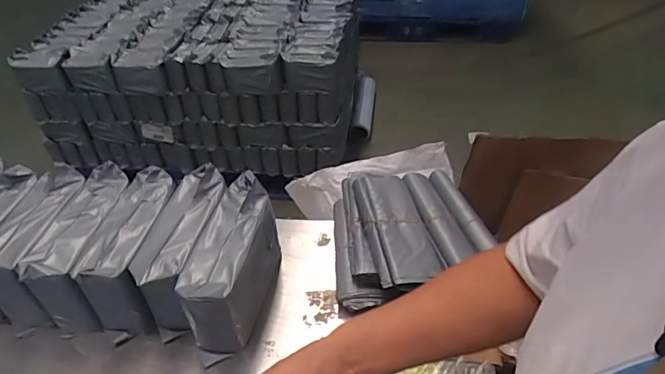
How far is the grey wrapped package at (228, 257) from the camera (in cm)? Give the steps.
Edge pixels: (248, 171), (206, 366)
Real size ≈ 29.1 cm
Apparent size = √((248 - 206)² + (366 - 171)²) = 199 px
Focal length ≈ 470 px
Depth = focal length × real size / apparent size = 470 × 29.1 / 199 = 68.7 cm
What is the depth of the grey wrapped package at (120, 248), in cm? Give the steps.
Edge pixels: (149, 167), (129, 334)
Real size ≈ 26.0 cm
Apparent size = √((149 - 129)² + (334 - 167)²) = 168 px
Depth = focal length × real size / apparent size = 470 × 26.0 / 168 = 72.7 cm
